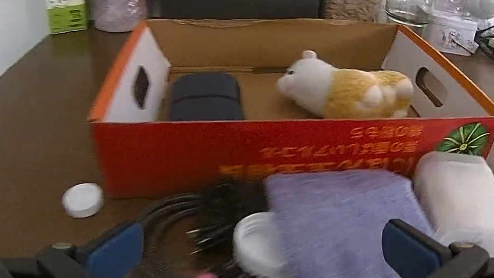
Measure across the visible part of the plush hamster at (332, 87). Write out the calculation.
Real size: about 13.2 cm
Edges: (283, 75), (408, 106)
Size in pixels = sqrt((408 - 283)^2 + (106 - 75)^2) = 129 px
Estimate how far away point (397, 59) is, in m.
0.458
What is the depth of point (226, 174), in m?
0.270
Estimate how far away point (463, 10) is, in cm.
63.8
